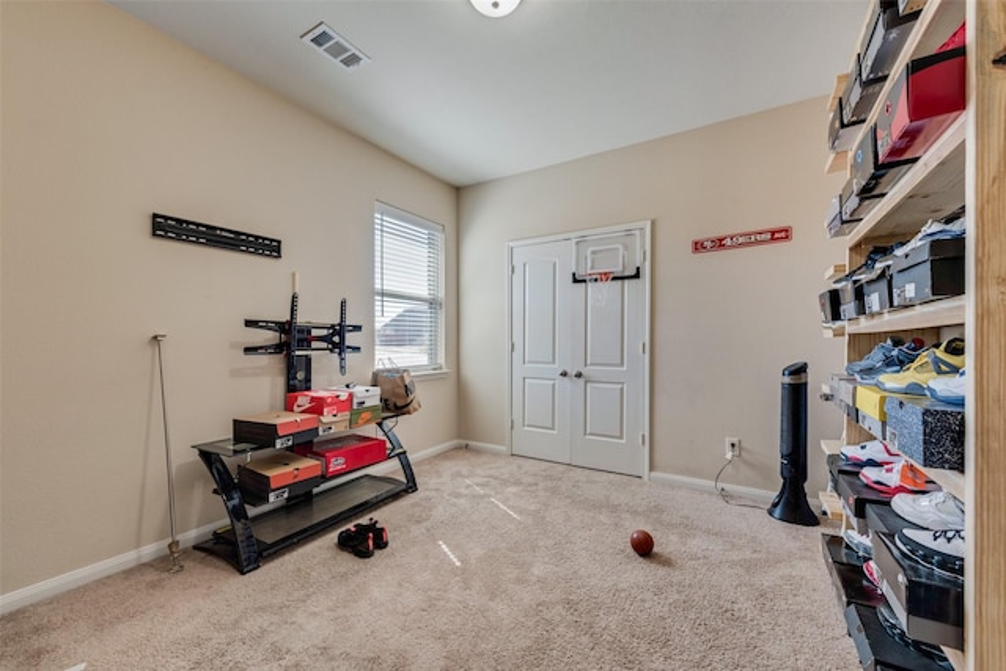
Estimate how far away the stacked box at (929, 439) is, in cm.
77.1
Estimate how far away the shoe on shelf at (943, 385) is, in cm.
81.5
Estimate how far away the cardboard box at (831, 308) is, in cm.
169.1
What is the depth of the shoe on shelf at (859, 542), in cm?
155.4
